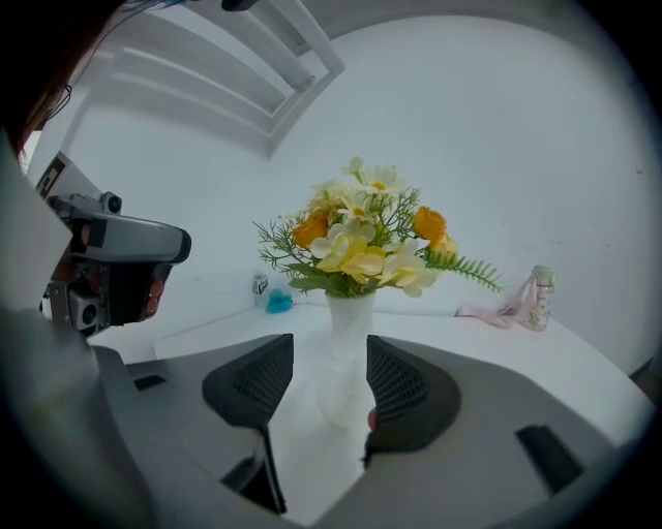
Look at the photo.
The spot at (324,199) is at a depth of 14.6cm.
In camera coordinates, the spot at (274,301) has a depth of 67.5cm.
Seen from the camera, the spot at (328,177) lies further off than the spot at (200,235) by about 12.2cm.
